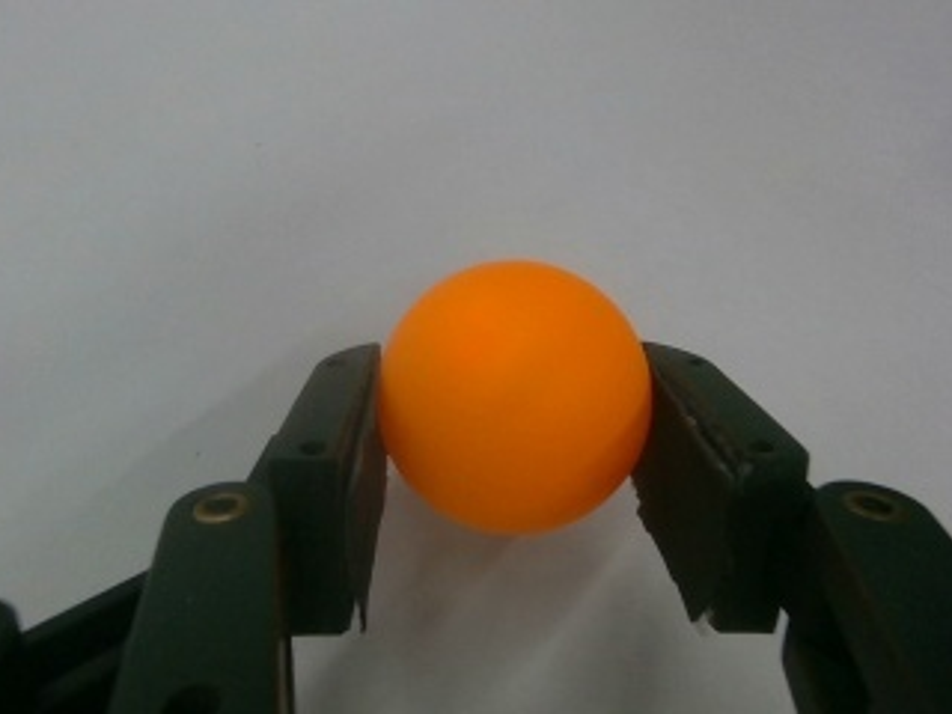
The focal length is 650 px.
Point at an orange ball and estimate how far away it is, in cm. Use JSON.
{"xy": [513, 397], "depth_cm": 7.2}
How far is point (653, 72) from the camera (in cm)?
20.3
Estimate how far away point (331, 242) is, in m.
0.153
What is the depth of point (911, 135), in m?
0.199
